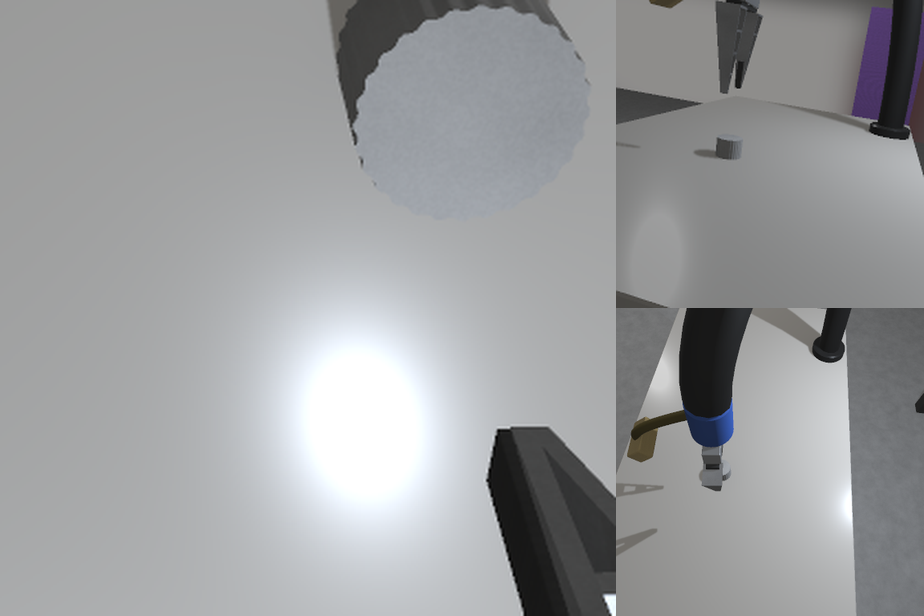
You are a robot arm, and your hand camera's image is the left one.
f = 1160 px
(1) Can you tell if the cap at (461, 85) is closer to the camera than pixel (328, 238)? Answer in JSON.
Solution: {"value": true}
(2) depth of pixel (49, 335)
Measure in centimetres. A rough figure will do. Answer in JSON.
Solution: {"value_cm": 24}
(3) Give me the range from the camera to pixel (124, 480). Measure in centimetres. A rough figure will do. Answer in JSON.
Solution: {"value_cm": 27}
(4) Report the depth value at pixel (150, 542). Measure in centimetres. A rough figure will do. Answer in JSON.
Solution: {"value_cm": 28}
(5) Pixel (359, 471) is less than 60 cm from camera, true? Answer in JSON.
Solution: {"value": true}
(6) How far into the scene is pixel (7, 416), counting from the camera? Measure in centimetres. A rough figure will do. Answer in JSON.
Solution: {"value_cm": 25}
